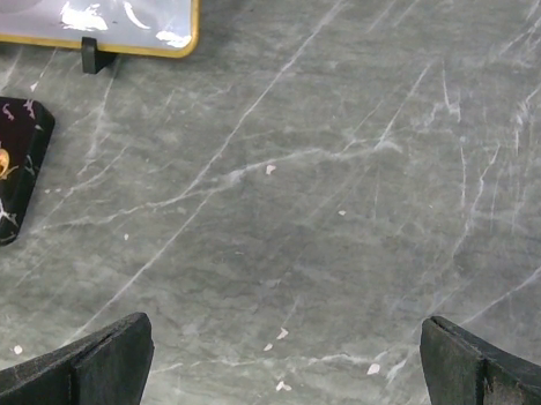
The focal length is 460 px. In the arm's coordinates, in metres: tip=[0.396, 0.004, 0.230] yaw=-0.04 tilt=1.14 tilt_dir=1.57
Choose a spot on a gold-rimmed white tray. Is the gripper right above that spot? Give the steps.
Gold-rimmed white tray: pixel (136, 24)
Going straight down, the gripper lands at: (322, 359)
Gap right in the picture ≈ -0.165 m
Gap up in the picture ≈ 0.297 m
Picture right, in the arm's axes = (cos(yaw), sin(yaw)) = (cos(-0.04), sin(-0.04)) = (0.999, -0.040)
Picture up, in the arm's axes = (-sin(yaw), cos(yaw)) = (0.040, 0.999)
Move = gap right × picture right + gap up × picture up = -0.165 × (0.999, -0.040) + 0.297 × (0.040, 0.999) = (-0.153, 0.303) m
Goal = tip + move = (0.396, 0.004) + (-0.153, 0.303) = (0.243, 0.307) m
Length of the move = √((-0.153)² + 0.303²) = 0.339 m
Lined up (within 0.02 m)? 0.339 ≥ 0.02, so no
